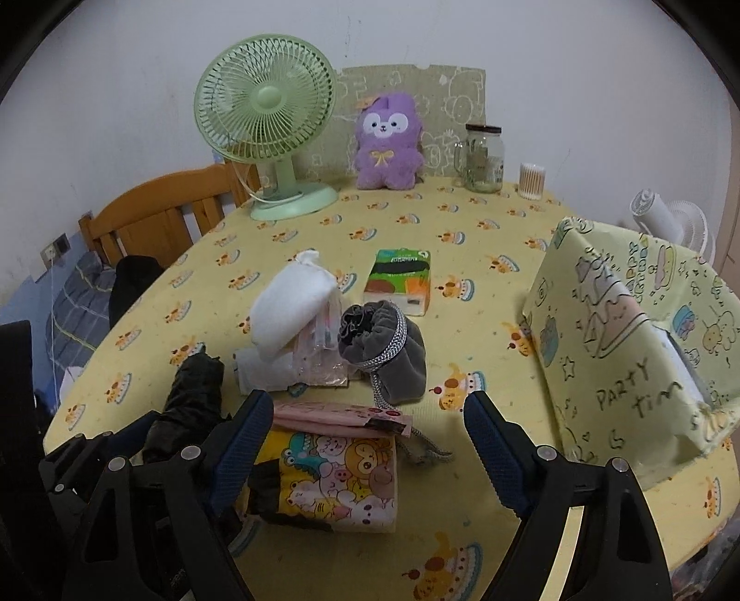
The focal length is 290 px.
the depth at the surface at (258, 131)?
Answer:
about 322mm
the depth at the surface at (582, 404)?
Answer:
about 110mm
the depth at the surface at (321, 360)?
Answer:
about 183mm
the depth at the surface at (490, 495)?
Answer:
about 122mm
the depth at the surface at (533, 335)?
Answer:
about 192mm
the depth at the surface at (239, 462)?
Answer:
about 78mm
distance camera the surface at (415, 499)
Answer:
about 127mm
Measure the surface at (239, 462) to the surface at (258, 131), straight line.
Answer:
about 415mm
